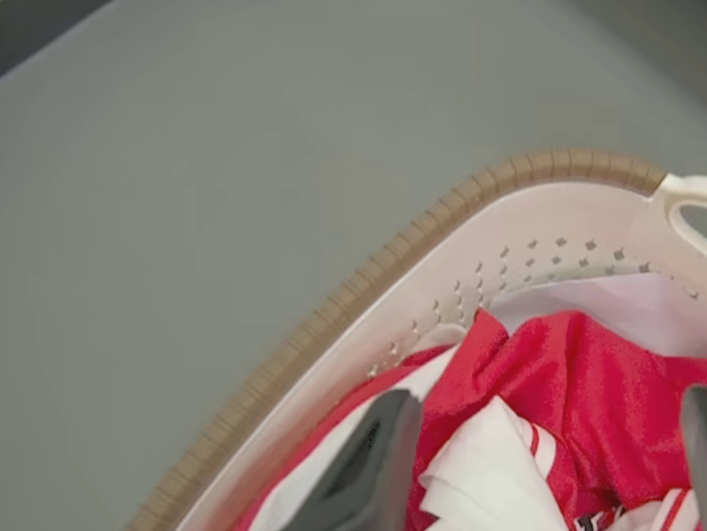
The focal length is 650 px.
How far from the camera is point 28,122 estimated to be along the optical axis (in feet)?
1.533

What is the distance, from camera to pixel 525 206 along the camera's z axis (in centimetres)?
25.4

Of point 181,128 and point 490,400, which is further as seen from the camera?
point 181,128

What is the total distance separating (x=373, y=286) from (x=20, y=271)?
10.58 inches

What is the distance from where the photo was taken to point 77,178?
447 millimetres

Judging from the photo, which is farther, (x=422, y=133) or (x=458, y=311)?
(x=422, y=133)

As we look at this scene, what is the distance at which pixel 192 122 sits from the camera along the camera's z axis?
45.5 cm

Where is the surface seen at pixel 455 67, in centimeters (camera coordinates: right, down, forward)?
(6.9, -13.3, 45.2)

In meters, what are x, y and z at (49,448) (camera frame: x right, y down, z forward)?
(-0.156, 0.097, 0.380)

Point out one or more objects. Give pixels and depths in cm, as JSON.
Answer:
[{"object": "basket", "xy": [536, 166], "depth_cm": 24.2}, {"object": "clothing", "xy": [614, 393], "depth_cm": 26.3}, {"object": "plain white cloth", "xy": [634, 308], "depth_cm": 28.6}]

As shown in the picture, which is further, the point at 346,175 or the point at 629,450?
the point at 346,175

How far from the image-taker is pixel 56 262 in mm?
425

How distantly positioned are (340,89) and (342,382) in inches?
10.21

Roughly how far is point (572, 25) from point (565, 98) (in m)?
0.063

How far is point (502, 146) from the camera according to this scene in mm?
423

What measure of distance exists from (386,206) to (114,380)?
0.590ft

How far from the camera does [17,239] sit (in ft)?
1.424

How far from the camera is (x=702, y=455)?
3.22 inches
